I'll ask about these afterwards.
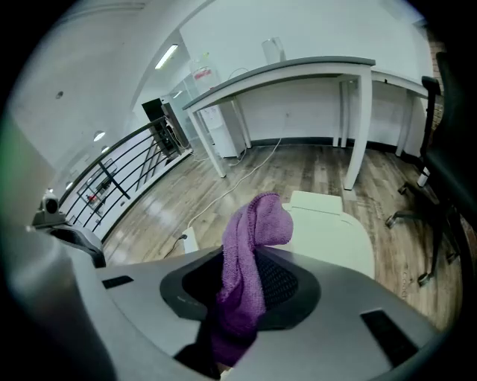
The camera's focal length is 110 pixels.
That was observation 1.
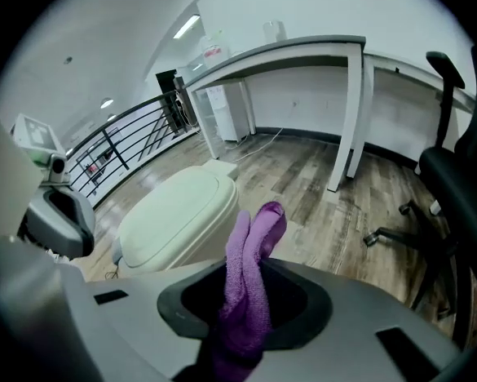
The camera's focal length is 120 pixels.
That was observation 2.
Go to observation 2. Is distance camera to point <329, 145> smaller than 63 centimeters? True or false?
False
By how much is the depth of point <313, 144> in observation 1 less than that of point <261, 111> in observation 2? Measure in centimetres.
22.6 centimeters
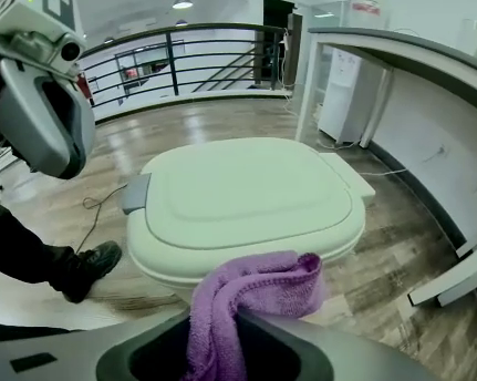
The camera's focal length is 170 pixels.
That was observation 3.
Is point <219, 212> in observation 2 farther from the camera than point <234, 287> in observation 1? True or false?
True
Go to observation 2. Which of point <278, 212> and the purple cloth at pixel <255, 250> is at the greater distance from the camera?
Point <278, 212>
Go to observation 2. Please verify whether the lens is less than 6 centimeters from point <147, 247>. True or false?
False
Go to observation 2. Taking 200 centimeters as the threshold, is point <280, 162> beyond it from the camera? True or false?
False
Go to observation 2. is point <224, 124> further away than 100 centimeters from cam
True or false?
True
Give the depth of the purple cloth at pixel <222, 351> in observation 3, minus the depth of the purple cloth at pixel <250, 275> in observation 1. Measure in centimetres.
-2.4 centimeters
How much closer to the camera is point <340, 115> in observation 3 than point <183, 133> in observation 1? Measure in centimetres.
99.6 centimeters
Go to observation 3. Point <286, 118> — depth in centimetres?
173.0 centimeters
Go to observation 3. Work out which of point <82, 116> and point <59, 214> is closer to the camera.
Point <82, 116>
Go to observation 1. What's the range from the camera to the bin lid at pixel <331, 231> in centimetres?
14.6 centimeters
